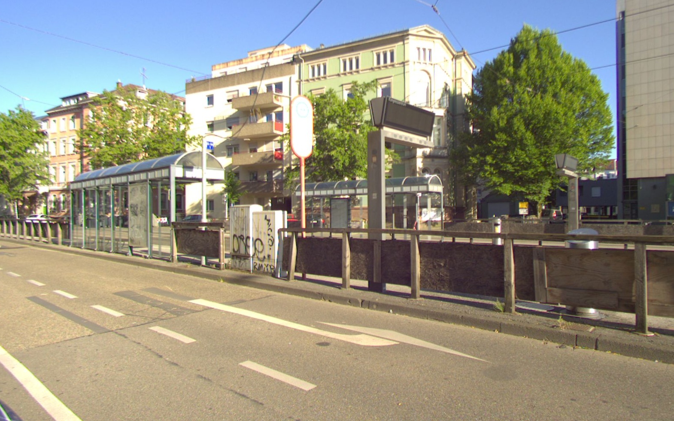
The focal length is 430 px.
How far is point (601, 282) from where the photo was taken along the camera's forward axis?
480cm

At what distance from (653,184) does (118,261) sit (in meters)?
36.6

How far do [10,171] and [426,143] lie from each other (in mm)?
63258

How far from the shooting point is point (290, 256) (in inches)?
330

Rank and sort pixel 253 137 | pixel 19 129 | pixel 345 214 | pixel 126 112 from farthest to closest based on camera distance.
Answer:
1. pixel 19 129
2. pixel 126 112
3. pixel 253 137
4. pixel 345 214

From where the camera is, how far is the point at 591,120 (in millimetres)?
29469

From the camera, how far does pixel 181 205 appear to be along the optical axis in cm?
6165

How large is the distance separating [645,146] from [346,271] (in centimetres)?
3492

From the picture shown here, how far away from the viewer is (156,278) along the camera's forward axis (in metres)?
9.82

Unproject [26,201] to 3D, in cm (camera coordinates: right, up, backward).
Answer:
(-4606, 137, -6481)

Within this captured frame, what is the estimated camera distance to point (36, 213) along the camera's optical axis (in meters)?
63.1

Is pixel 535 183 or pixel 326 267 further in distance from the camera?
pixel 535 183

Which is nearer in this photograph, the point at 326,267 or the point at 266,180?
the point at 326,267

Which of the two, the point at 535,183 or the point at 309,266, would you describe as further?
the point at 535,183

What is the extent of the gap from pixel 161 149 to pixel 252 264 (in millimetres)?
40111

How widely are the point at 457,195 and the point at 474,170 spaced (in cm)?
1011

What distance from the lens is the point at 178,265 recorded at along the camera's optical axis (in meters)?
11.1

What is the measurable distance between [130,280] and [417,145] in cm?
677

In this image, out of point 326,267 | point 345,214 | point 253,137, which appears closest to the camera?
point 326,267

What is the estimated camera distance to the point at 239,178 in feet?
145

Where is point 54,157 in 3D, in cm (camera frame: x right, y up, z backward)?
(-3993, 730, -6149)

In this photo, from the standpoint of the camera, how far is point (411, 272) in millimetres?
6510

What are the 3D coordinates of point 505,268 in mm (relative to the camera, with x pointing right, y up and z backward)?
(2205, -735, -5547)
